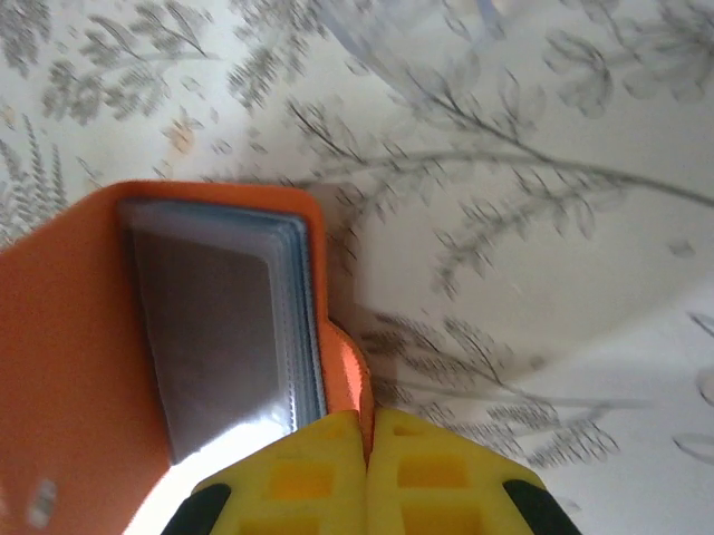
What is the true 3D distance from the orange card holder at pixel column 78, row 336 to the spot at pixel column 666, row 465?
The distance is about 151 millimetres.
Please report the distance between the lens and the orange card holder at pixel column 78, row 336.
Somewhere near 129 millimetres.
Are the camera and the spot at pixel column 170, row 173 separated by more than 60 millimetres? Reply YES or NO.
YES
